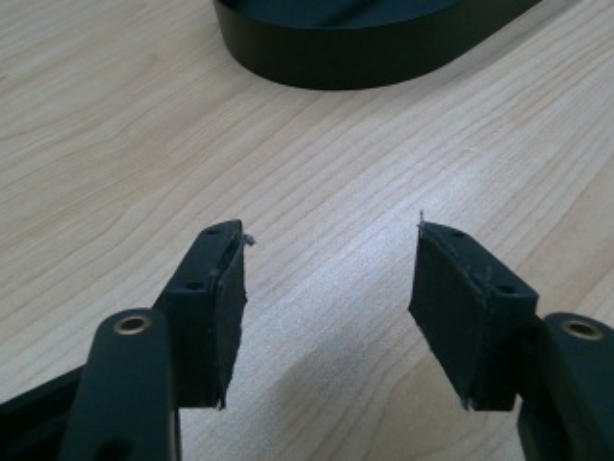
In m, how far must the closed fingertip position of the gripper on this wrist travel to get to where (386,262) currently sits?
0.039

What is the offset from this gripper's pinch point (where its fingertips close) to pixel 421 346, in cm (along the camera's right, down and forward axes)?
(3.0, 2.8, 1.4)

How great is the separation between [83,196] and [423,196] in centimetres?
14.3

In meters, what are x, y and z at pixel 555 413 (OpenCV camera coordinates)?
(0.037, 0.028, 0.064)

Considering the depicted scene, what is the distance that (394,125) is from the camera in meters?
0.182

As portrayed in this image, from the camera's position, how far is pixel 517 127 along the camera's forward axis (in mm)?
173

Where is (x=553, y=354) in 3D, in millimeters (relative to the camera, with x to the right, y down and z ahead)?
(37, 19, 64)

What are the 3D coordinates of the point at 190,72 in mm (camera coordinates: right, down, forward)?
(-63, -85, 221)

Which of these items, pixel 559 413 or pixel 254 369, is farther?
pixel 254 369

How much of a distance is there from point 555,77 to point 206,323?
190 millimetres

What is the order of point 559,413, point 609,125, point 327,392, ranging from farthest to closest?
point 609,125 → point 327,392 → point 559,413

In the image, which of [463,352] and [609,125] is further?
[609,125]

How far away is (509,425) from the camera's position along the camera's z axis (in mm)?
114

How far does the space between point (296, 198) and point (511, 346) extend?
0.343ft

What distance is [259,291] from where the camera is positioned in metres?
0.144

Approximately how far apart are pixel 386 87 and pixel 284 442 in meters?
0.155

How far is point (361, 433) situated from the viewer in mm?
116

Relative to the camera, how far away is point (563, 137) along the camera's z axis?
16.7 cm

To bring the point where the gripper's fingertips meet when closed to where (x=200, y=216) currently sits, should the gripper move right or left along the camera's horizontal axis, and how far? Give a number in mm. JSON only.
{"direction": "left", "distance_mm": 48}

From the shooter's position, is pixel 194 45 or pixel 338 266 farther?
pixel 194 45

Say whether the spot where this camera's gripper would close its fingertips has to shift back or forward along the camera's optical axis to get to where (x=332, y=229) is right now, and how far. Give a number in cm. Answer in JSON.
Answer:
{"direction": "forward", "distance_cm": 4.1}

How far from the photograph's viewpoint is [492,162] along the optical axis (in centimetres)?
16.5

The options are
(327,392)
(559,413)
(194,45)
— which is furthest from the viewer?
(194,45)

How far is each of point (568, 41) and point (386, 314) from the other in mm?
165

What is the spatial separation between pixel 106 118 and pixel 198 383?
17.7 cm

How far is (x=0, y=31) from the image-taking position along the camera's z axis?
0.893 ft

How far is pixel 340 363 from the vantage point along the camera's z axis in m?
0.127
